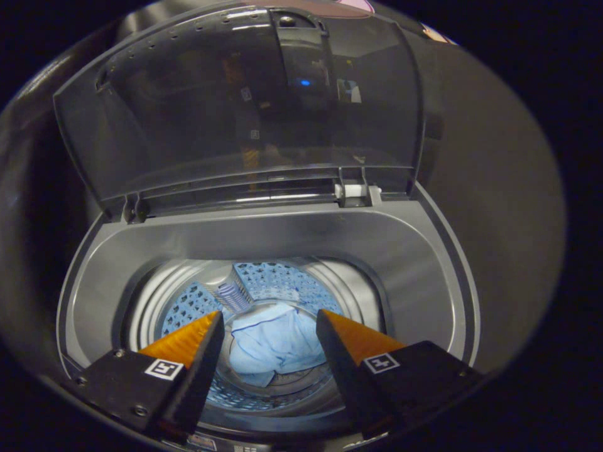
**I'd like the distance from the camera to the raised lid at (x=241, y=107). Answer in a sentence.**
The raised lid at (x=241, y=107) is at a depth of 12.6 cm.

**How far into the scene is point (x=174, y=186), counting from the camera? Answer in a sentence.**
Point (x=174, y=186) sits 16.9 cm from the camera.

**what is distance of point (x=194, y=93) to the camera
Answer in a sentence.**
The estimated depth of point (x=194, y=93) from the camera is 10.8 cm.

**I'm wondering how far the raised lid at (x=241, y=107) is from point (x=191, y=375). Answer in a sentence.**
From point (x=191, y=375) to the raised lid at (x=241, y=107) it is 19.2 cm.

